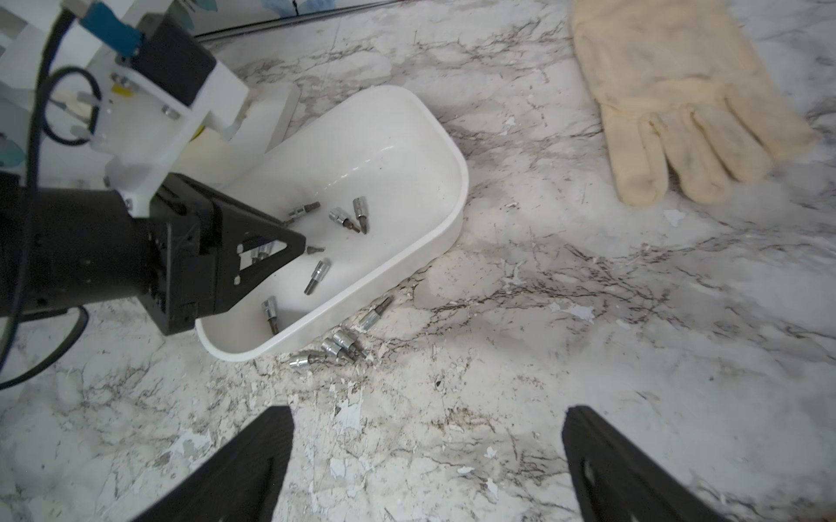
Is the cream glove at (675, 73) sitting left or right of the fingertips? right
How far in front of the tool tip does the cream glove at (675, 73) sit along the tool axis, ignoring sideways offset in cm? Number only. 24.6
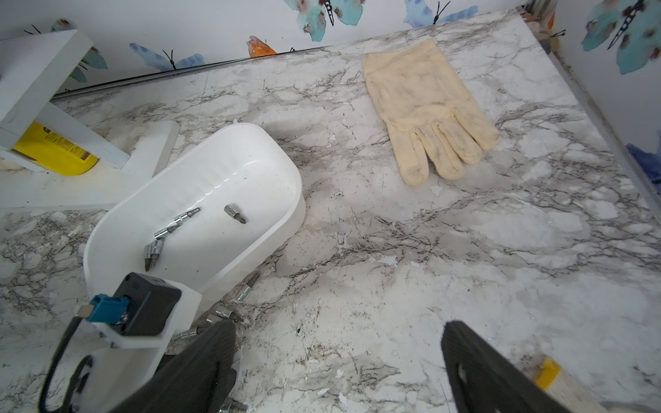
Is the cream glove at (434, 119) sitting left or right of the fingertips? right
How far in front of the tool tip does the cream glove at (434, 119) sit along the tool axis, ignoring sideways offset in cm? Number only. 28.1
